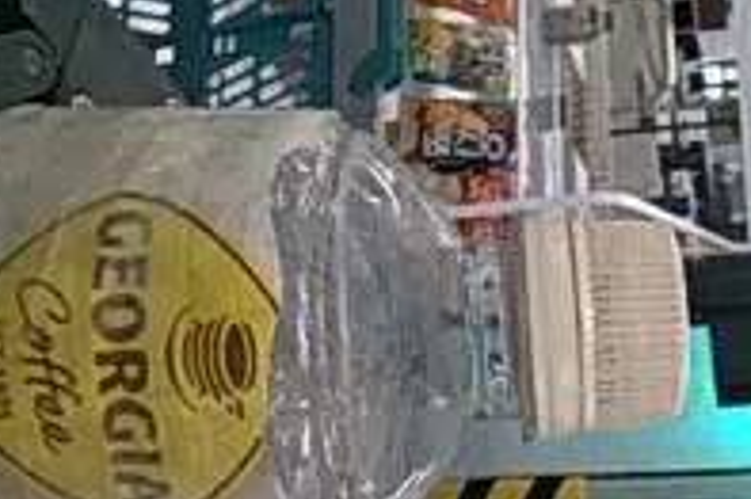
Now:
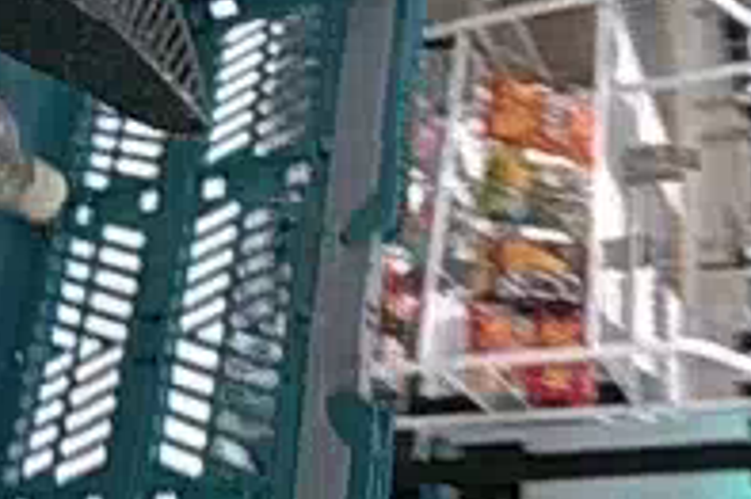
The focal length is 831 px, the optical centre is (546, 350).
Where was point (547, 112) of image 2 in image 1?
out of view
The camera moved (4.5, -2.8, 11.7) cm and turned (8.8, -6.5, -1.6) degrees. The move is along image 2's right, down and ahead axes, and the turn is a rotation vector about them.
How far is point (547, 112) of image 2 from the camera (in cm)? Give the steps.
Same point in image 1: out of view, so can't triangulate
Depth by eye ≈ 163.0 cm
